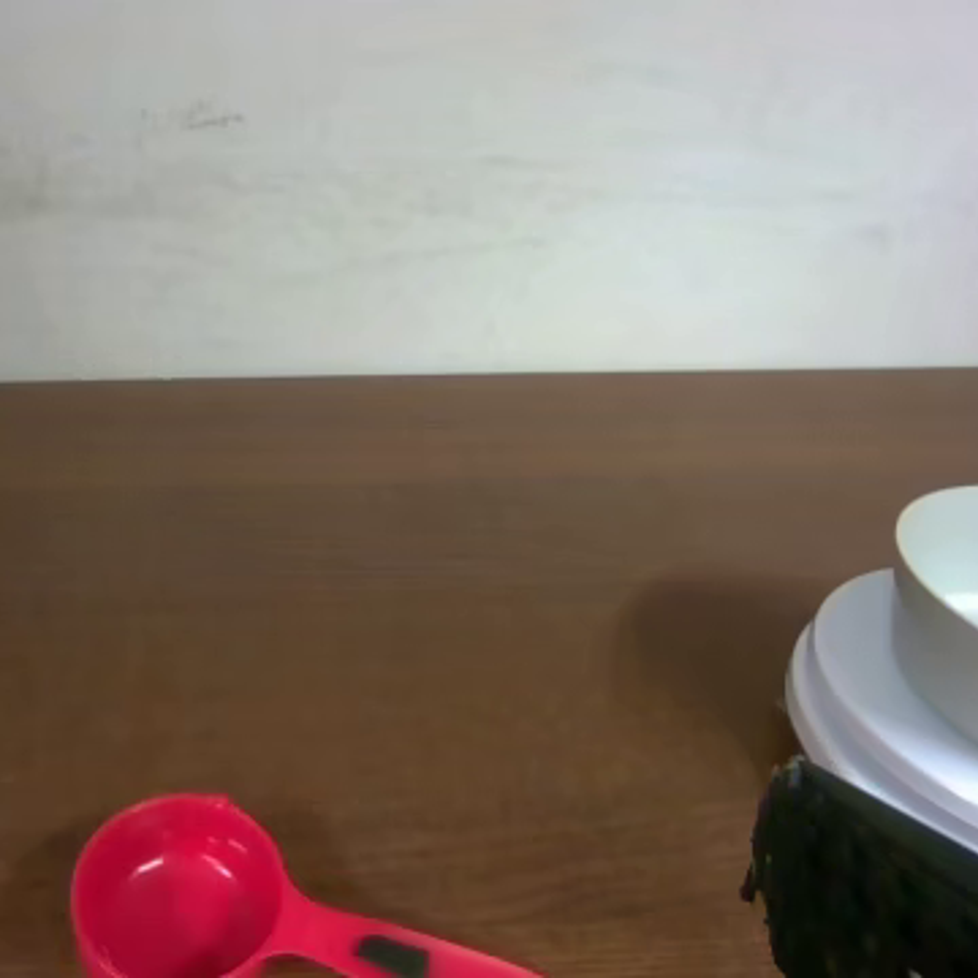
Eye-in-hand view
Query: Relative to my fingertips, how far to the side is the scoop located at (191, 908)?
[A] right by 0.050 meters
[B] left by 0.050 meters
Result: [B]
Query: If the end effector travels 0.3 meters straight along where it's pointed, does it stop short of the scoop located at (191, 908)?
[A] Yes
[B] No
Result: [B]
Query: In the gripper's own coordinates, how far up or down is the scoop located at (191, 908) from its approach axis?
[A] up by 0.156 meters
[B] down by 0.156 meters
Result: [B]
